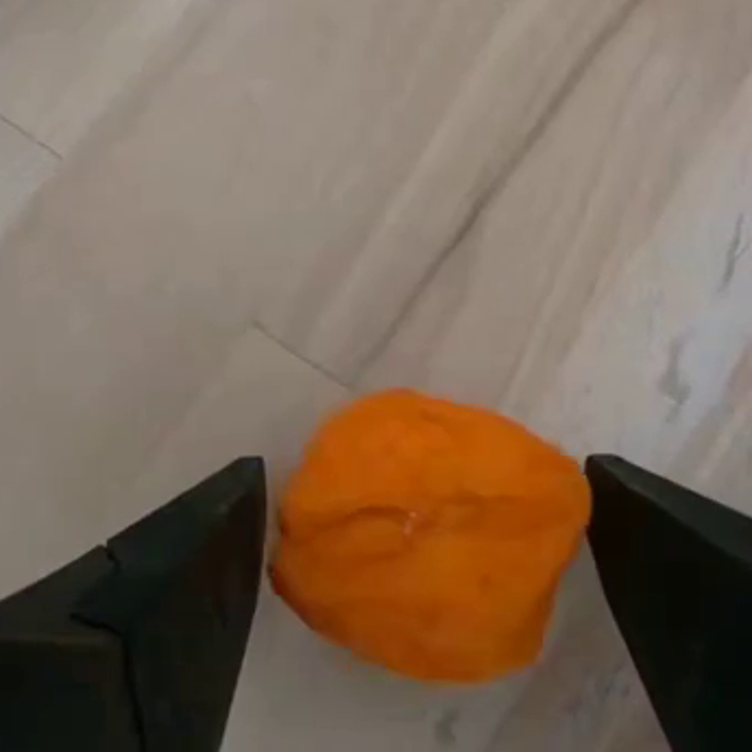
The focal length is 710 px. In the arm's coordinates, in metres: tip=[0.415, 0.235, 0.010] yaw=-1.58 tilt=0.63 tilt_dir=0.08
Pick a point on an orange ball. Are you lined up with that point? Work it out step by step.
Orange ball: pixel (423, 530)
Going straight down, the gripper lands at: (422, 483)
Offset right in the picture ≈ -0.001 m
Offset up in the picture ≈ -0.008 m
Picture right, in the arm's axes = (cos(yaw), sin(yaw)) = (cos(-1.58), sin(-1.58)) = (-0.009, -1.000)
Picture up, in the arm's axes = (-sin(yaw), cos(yaw)) = (1.000, -0.009)
Move = offset right × picture right + offset up × picture up = -0.001 × (-0.009, -1.000) + (-0.008) × (1.000, -0.009) = (-0.008, 0.001) m
Target = tip + move = (0.415, 0.235) + (-0.008, 0.001) = (0.407, 0.236) m
Distance to move = √((-0.008)² + 0.001²) = 0.008 m
Lined up (within 0.02 m)? 0.008 < 0.02, so yes
